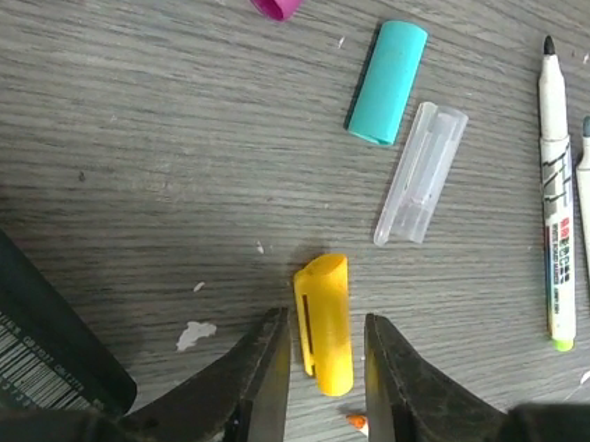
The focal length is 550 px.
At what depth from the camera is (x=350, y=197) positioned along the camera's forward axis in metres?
0.154

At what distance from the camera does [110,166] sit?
0.117 m

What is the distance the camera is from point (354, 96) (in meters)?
0.147

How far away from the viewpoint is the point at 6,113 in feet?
0.345

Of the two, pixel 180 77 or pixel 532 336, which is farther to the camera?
pixel 532 336

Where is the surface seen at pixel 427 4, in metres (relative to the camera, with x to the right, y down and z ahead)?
(0.037, -0.059, 0.152)

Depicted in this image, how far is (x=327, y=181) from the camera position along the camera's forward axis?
0.148m

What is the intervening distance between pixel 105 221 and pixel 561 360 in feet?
0.725

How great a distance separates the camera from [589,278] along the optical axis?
24.0cm

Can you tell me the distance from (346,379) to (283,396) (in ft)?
0.095

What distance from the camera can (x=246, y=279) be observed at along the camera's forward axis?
0.142m

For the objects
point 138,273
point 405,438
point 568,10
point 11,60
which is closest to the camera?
point 405,438

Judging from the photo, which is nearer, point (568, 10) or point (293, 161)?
point (293, 161)

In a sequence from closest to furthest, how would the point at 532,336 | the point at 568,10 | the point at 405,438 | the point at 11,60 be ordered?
the point at 405,438 → the point at 11,60 → the point at 568,10 → the point at 532,336

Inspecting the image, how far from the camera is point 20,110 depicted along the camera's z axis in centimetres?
10.6

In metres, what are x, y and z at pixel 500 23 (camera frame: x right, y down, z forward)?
(0.064, -0.061, 0.169)

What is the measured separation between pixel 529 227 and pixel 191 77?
5.68 inches

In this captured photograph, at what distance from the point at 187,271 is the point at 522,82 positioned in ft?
0.419

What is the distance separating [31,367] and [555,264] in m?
0.187

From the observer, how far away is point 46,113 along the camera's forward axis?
0.357ft

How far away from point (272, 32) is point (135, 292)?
67 millimetres

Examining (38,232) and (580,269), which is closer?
(38,232)

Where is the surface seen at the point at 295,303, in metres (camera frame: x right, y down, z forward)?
(0.000, 0.023, 0.152)
